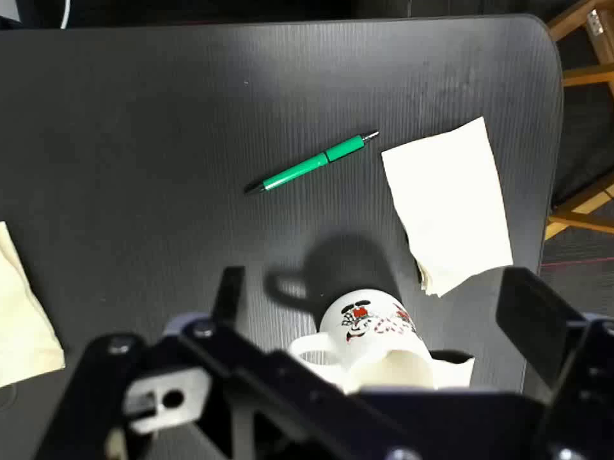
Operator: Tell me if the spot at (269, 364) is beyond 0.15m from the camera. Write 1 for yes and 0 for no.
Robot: 0
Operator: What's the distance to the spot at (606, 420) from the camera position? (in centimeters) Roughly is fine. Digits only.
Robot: 8
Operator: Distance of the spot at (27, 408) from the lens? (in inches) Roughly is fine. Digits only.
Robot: 20
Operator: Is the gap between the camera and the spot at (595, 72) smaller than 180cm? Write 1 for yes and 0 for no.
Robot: 1
